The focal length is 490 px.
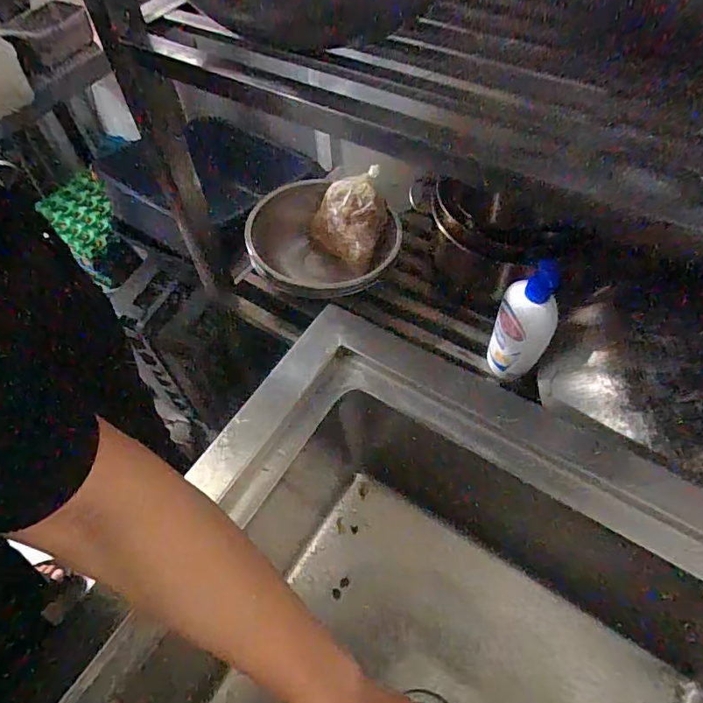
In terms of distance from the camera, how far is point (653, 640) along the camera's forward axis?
62.5 centimetres

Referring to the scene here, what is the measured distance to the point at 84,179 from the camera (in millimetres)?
1297

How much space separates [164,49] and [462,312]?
55.0 cm

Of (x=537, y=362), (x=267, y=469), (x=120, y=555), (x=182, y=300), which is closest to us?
(x=120, y=555)

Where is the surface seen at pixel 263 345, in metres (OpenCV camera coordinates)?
(-0.164, -0.011, 0.903)

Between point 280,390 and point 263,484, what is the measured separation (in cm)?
10.1

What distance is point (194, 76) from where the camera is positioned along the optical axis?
1.625 feet

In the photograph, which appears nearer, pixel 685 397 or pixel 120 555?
pixel 120 555

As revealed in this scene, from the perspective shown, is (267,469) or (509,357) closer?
(267,469)

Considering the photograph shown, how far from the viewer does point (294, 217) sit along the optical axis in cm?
87.4

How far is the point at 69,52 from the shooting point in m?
0.70

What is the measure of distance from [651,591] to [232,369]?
735mm

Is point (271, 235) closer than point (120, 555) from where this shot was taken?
No

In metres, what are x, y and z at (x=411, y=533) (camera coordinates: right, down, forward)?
(0.088, 0.266, 0.726)

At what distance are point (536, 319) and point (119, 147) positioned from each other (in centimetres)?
69.7

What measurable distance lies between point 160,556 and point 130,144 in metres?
0.69

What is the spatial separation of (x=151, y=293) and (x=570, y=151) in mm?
787

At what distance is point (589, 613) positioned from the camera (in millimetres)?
655

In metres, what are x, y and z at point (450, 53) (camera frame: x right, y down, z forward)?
(0.110, -0.331, 0.543)

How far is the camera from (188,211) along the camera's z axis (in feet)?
2.77

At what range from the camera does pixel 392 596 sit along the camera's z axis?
2.316ft

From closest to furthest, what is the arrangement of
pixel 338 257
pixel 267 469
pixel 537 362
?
pixel 267 469, pixel 537 362, pixel 338 257

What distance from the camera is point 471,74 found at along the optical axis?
621mm
